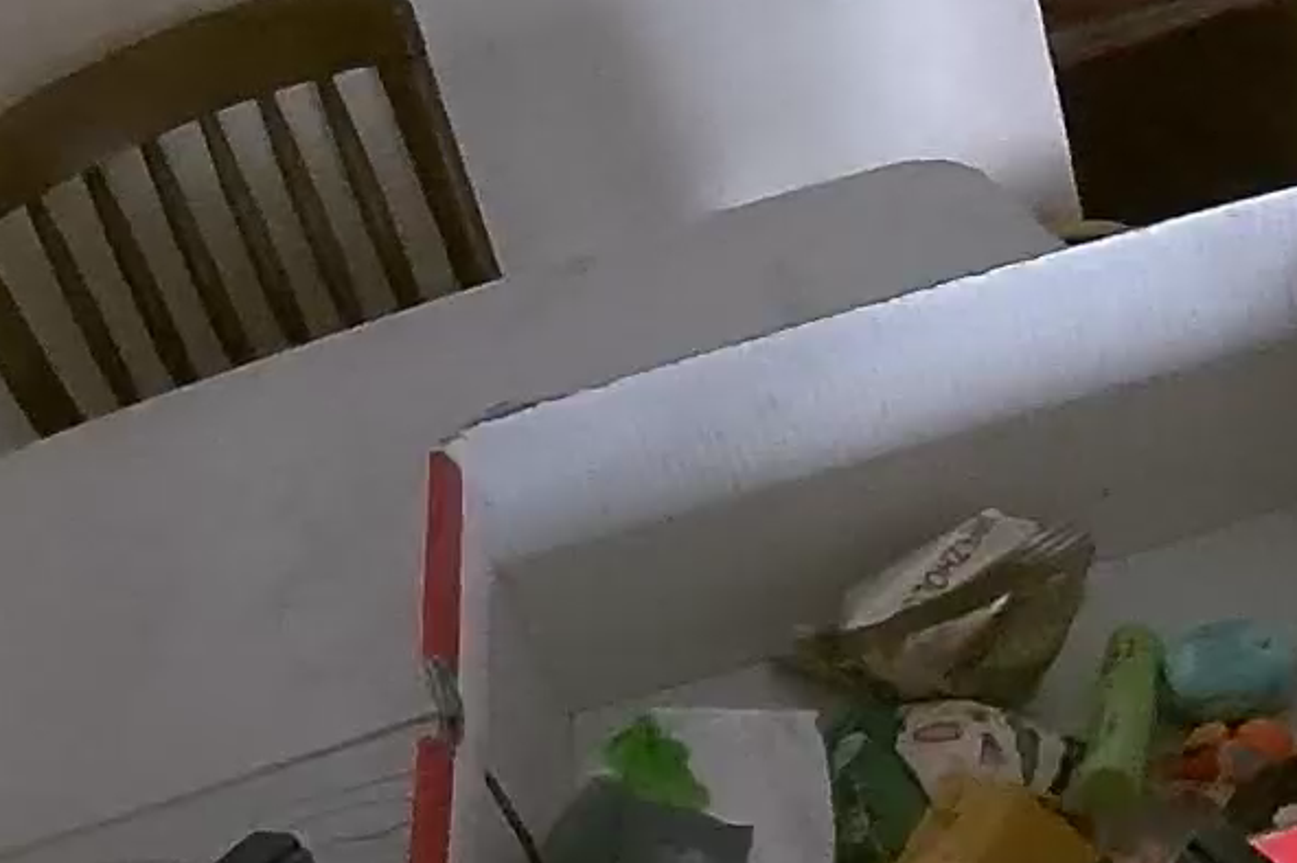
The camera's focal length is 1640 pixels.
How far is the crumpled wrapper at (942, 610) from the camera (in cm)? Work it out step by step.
True span ≈ 4.4 cm
Endpoints: (942, 533), (942, 697)
Span in pixels = 697 - 533 = 164 px
Depth = focal length * true span / span in pixels = 1640 * 4.4 / 164 = 44.0 cm
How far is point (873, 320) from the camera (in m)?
0.448
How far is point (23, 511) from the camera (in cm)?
71.2
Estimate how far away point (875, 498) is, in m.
0.475
